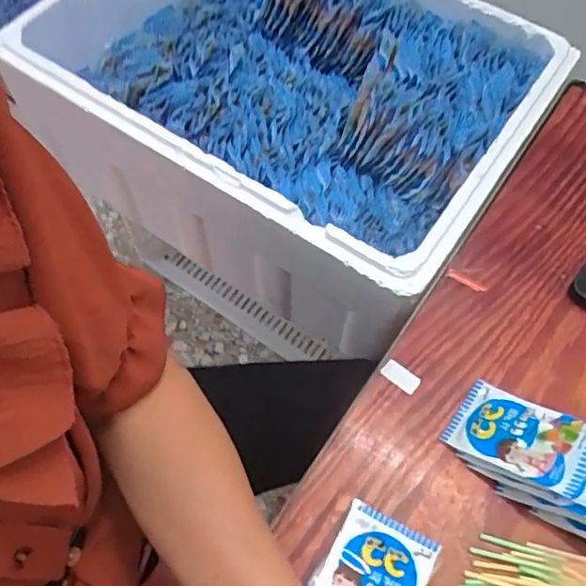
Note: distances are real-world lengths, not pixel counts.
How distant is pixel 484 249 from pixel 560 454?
0.706ft

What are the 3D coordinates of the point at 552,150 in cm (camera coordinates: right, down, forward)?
(27.8, -15.2, 60.5)

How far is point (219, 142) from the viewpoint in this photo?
742 millimetres

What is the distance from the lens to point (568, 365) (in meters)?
0.507

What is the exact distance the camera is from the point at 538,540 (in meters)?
0.426

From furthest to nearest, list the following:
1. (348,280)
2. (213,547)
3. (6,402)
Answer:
(348,280) > (213,547) > (6,402)

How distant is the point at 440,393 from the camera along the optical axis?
1.595ft

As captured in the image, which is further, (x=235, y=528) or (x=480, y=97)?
(x=480, y=97)

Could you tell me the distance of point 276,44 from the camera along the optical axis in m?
0.821

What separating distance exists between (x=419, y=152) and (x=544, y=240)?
174 mm

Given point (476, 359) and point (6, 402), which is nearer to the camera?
point (6, 402)

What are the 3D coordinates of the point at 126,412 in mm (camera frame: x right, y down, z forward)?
(-108, 77, 366)

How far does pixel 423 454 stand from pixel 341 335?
232 mm

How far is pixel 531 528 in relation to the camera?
1.415 feet

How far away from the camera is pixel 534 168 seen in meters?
0.601

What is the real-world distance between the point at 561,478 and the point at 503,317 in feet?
0.527

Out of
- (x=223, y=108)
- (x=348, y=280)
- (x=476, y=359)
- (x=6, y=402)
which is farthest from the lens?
(x=223, y=108)

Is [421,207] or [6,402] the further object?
[421,207]

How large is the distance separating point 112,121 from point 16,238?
43.0cm

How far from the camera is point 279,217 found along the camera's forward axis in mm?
556

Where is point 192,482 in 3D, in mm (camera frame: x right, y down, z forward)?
(-62, 118, 353)

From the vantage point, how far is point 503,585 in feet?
1.344

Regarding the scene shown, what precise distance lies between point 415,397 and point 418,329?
0.066 m
